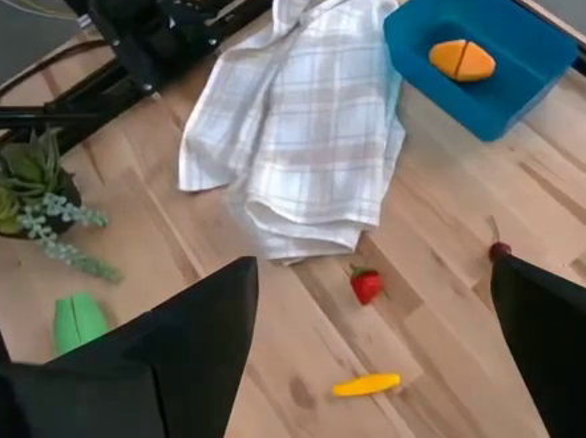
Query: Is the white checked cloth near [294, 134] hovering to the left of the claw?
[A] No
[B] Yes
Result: [B]
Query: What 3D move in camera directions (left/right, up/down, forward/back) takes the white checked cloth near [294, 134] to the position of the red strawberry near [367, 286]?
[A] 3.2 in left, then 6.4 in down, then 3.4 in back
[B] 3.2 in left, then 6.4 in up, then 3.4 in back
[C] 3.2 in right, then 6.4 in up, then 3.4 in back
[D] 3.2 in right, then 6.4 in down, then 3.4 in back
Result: [D]
